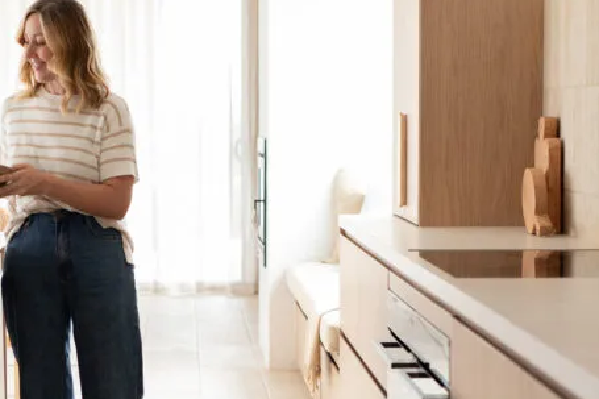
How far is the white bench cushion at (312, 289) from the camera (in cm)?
535.2
